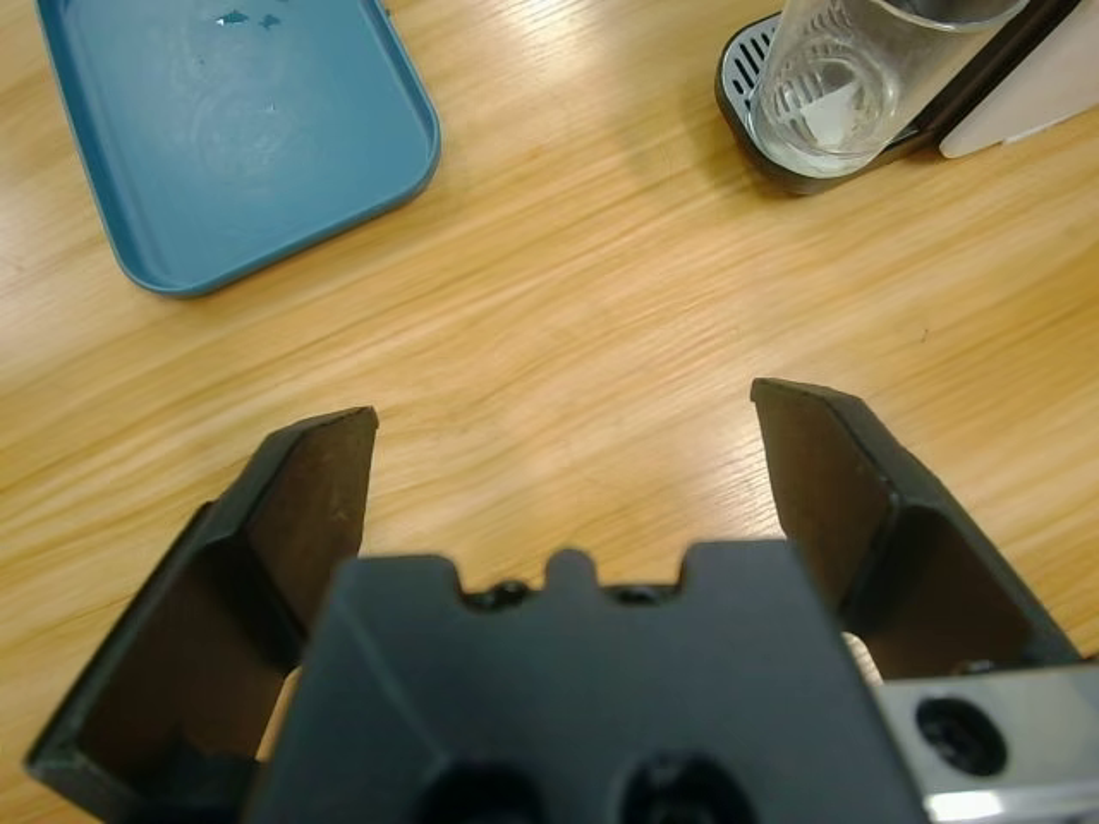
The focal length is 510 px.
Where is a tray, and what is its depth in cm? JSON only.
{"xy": [246, 129], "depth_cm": 25.8}
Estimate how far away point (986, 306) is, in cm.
25.0
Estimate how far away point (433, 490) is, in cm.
24.2
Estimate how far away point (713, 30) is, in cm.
26.6
